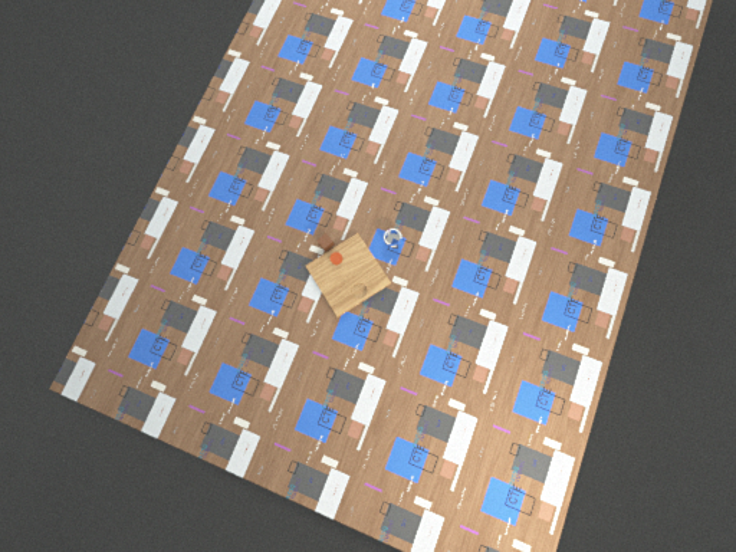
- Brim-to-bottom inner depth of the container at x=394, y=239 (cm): 2.1
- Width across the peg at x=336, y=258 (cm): 2.8
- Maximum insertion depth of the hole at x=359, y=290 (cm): 0.8
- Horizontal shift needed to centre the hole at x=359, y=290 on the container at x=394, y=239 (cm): 14.0
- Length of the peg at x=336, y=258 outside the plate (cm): 0.9
